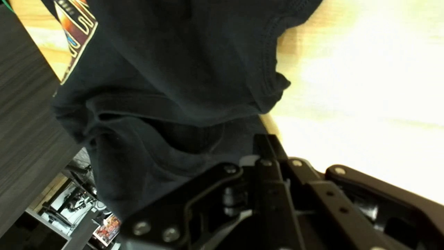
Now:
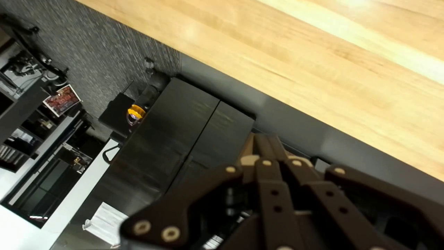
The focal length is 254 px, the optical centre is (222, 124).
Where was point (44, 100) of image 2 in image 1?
[94, 232]
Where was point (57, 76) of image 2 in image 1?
[105, 205]
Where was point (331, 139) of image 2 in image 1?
hidden
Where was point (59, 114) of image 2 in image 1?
[107, 243]
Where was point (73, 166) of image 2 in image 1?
out of view
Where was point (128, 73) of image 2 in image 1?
hidden
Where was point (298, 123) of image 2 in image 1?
hidden
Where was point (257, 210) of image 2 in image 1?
on the gripper
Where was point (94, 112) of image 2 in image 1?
hidden
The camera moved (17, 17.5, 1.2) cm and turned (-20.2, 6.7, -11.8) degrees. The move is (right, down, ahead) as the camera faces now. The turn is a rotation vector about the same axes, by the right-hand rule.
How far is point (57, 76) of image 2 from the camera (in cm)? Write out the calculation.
Same point in image 1: (105, 205)
Lens distortion: small
Without the rotation = (105, 205) rotated by (20.2, -6.7, 11.8) degrees = (66, 86)
Disparity in y = 86 - 76 = 10 px
Pixels from centre = 86 - 124 = -38 px
Depth = (focal length · move down - pixels from centre · move ahead) / disparity = (254 · 17.5 - (-38) · 1.2) / 10 = (4445 - (-45.6)) / 10 = 4490.6 / 10 = 449.1 cm
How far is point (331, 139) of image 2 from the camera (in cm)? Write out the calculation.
Same point in image 1: hidden, so can't triangulate
Estimated depth ≈ 220.2 cm
